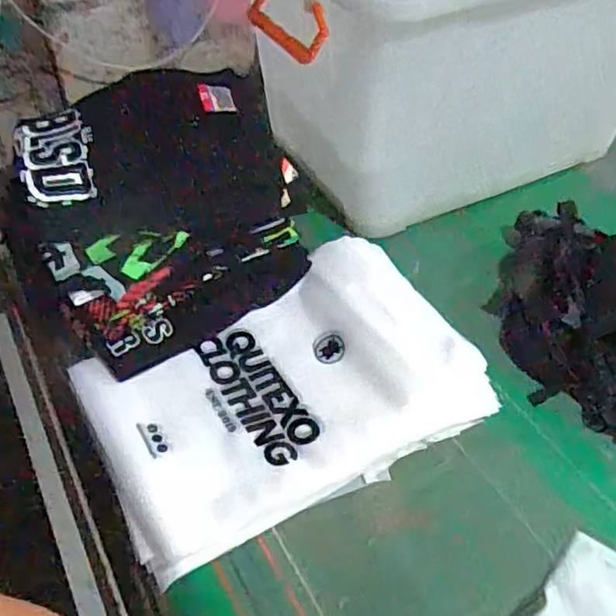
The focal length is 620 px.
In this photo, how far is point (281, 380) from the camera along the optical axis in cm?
68.9

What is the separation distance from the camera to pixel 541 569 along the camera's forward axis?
0.57 metres

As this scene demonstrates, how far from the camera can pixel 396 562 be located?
59.0cm

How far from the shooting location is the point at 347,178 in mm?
1032

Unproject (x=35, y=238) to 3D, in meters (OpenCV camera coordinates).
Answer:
(-0.288, -0.073, 0.651)

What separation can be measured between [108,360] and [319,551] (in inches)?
12.50

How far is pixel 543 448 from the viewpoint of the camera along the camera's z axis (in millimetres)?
660

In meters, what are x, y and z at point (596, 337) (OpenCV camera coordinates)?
(0.346, 0.036, 0.737)

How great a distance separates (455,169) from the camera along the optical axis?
0.99 meters

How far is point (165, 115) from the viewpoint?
0.71 m

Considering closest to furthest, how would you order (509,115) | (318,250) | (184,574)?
(184,574)
(318,250)
(509,115)

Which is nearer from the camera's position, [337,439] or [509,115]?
[337,439]

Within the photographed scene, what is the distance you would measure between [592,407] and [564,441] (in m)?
0.06

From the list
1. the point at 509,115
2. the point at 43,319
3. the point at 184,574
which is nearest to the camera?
the point at 184,574

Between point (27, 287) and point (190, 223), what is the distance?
193 mm

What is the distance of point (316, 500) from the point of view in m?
0.61

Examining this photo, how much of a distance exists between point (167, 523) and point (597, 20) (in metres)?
0.80

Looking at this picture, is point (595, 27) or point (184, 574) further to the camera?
point (595, 27)

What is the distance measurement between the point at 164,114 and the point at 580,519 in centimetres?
62.3

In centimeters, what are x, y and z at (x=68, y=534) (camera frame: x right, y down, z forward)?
(-24.4, 23.1, 62.8)

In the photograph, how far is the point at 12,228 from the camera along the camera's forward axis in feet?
2.12

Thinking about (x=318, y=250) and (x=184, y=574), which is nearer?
(x=184, y=574)

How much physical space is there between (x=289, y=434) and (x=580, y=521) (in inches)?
11.83
